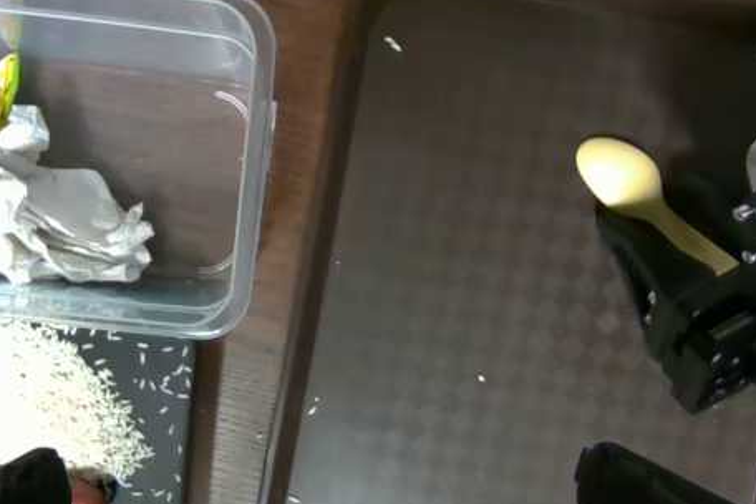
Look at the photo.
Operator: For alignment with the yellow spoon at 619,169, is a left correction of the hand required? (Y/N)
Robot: N
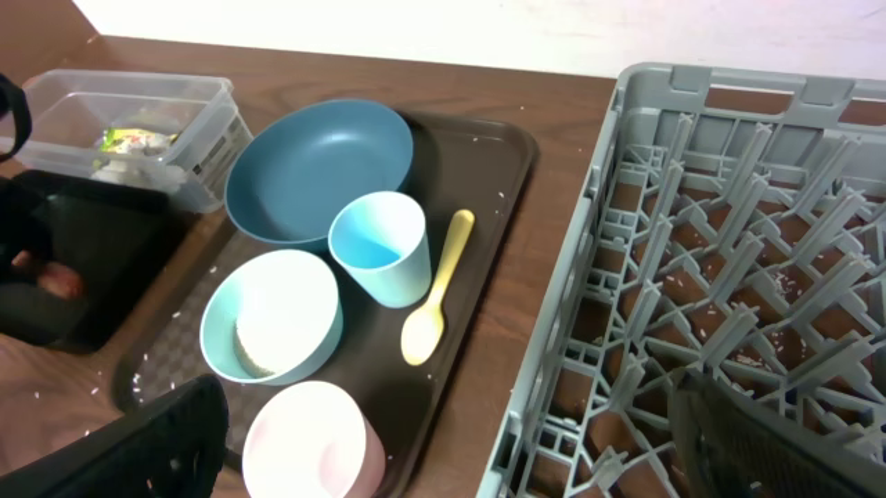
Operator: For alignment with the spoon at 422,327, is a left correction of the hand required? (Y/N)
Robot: Y
